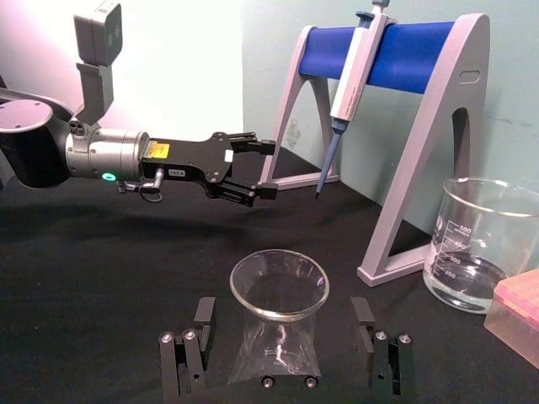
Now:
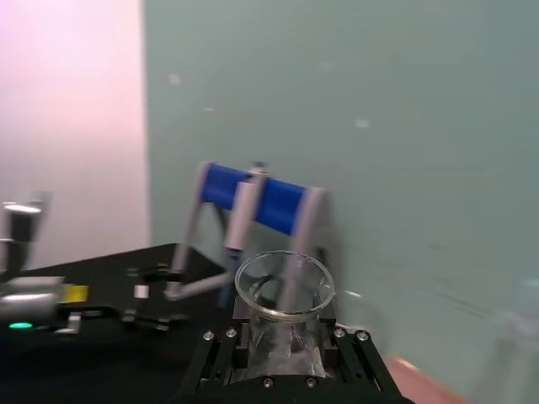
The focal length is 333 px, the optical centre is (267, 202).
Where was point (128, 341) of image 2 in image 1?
[217, 221]
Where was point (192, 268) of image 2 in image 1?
[284, 164]
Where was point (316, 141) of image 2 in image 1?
out of view
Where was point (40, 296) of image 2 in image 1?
[124, 147]
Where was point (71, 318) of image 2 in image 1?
[156, 176]
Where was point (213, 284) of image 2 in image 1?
[306, 181]
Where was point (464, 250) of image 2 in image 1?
out of view
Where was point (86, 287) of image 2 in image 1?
[168, 145]
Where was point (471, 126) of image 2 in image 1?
out of view
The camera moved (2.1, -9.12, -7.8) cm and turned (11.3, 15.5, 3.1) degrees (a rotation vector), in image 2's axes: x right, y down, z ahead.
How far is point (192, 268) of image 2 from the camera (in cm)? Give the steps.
Same point in image 1: (284, 164)
Lens distortion: small
Without the rotation = (284, 164) rotated by (-11.3, -15.5, -3.1) degrees = (192, 232)
Parallax in y = 232 - 268 = -36 px
Pixels from centre = 232 - 202 = 30 px
Depth = (focal length * move down - pixels from centre * move ahead) / parallax = (333 * (-9.12) - 30 * (-7.8)) / (-36) = (-3036.96 - (-234)) / (-36) = -2802.96 / (-36) = 77.9 cm
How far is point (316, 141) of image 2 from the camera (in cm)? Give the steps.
Same point in image 1: out of view, so can't triangulate
Estimated depth ~ 53.8 cm
